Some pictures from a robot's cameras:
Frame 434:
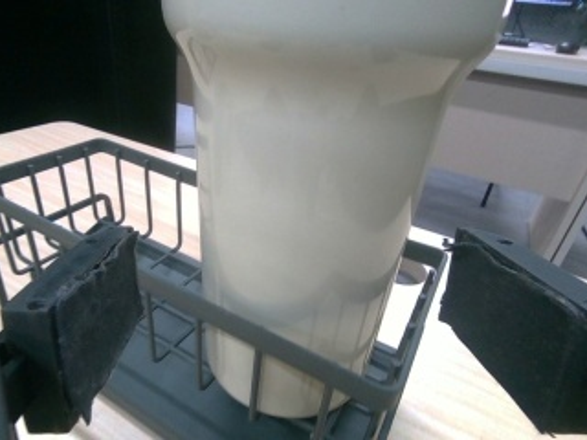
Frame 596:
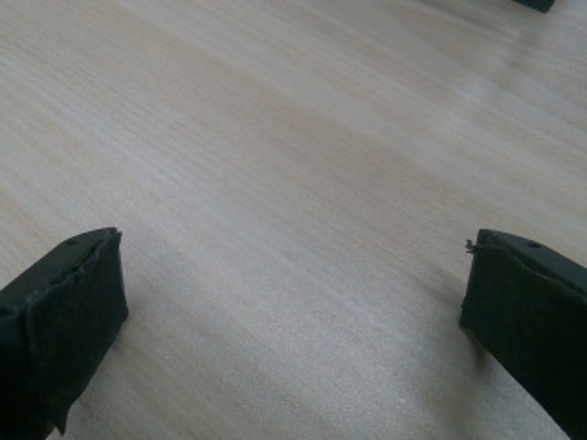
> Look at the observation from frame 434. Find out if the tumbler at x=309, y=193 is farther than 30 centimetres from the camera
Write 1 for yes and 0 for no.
0
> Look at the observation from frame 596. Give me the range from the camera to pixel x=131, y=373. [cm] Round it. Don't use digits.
Nine centimetres
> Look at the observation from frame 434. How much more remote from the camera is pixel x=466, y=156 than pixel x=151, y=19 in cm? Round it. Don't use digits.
Thirty-three centimetres
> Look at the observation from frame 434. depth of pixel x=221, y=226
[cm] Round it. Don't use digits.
Thirteen centimetres
